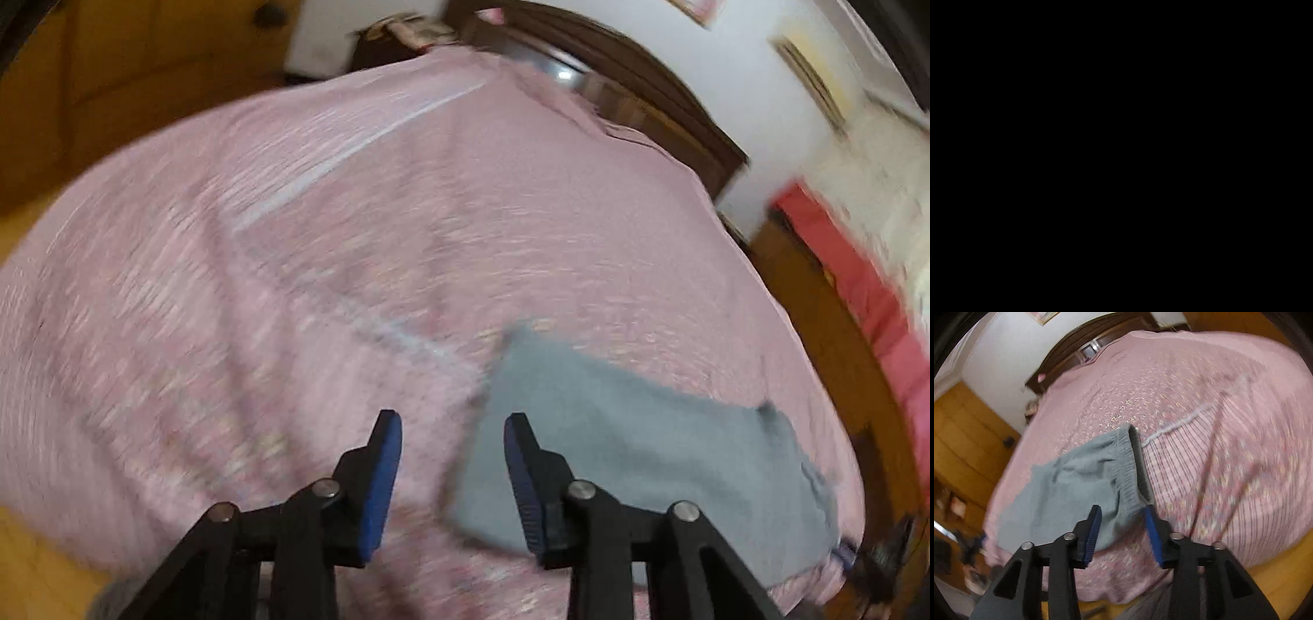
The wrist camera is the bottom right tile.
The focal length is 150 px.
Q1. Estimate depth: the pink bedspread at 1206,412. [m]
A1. Roughly 0.190 meters

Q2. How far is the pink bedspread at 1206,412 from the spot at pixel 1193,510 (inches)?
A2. Roughly 6.1 inches

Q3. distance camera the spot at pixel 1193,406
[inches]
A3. Roughly 8.3 inches

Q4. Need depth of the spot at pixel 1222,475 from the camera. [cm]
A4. Roughly 13.7 centimeters

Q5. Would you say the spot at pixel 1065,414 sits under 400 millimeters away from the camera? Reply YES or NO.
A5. NO

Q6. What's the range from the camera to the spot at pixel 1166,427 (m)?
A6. Roughly 0.221 meters

